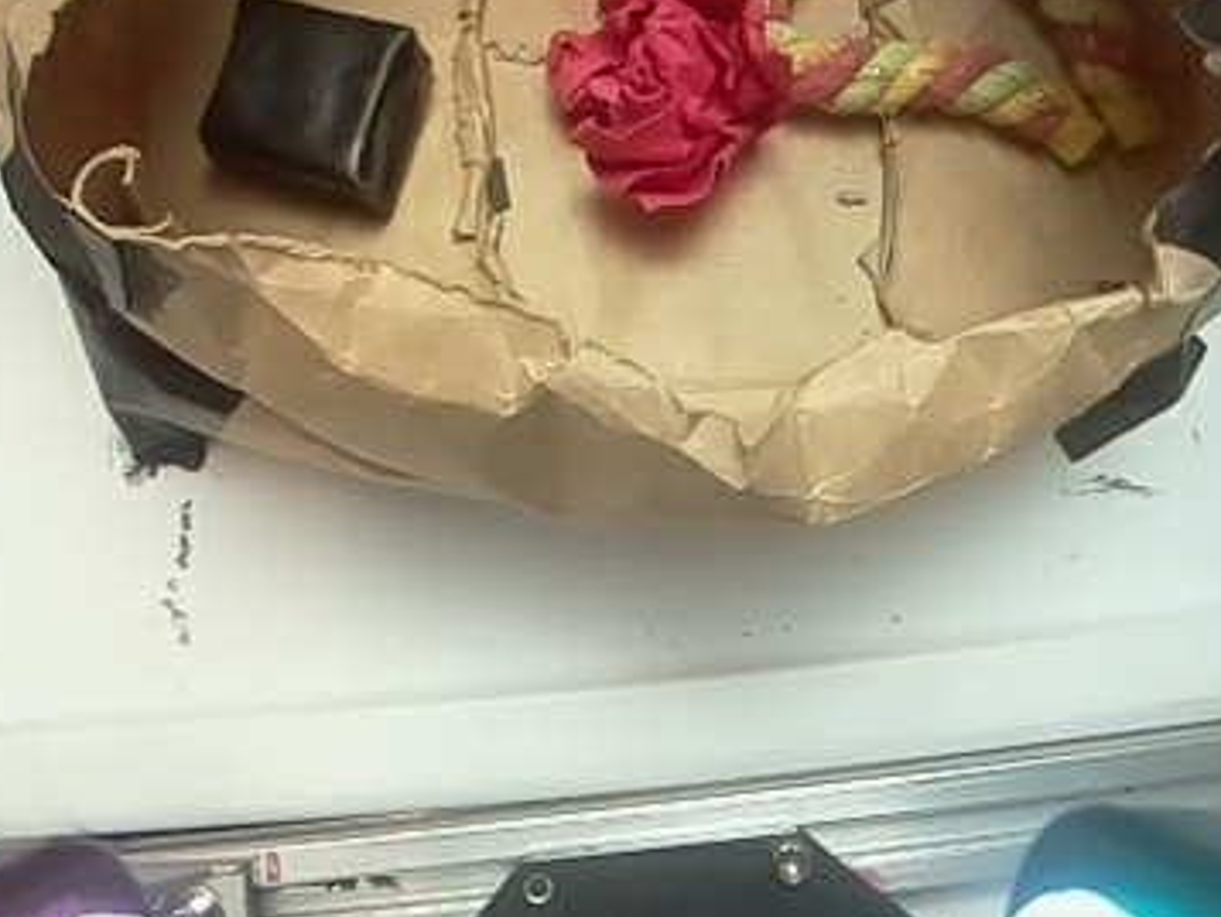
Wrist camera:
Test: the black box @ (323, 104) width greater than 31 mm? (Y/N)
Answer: Y
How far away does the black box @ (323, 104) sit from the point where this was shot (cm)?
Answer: 26.7 cm
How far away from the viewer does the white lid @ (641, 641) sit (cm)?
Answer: 28.1 cm
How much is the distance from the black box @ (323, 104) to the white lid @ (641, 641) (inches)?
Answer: 5.9 in
